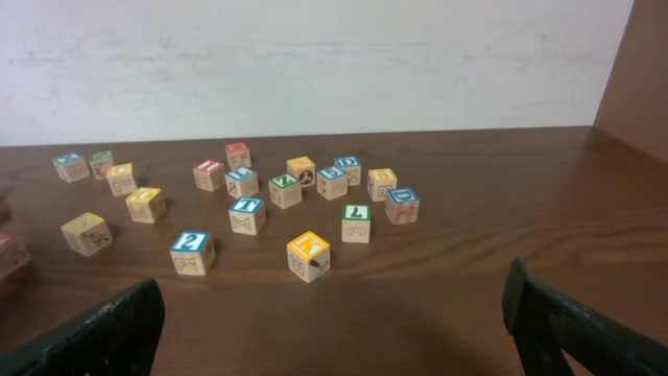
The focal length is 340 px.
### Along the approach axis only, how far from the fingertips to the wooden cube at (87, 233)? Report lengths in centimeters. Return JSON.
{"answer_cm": 21.7}

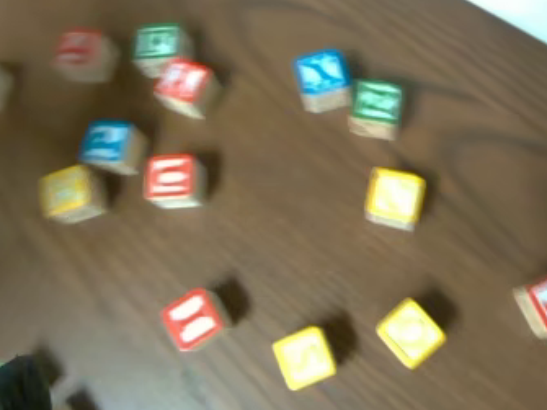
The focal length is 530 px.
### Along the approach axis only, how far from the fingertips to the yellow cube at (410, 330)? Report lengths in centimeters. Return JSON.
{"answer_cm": 18.5}

